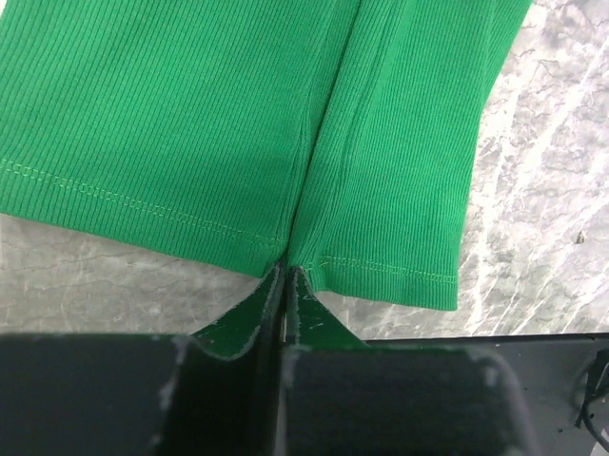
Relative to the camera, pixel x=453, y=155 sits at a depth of 0.171 m.
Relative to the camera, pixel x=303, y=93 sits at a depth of 0.147 m.
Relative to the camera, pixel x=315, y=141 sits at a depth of 0.154 m.
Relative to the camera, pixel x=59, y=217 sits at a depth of 0.125 m.
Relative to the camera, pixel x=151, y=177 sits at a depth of 0.135 m.
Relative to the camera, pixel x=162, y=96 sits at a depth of 0.130 m.
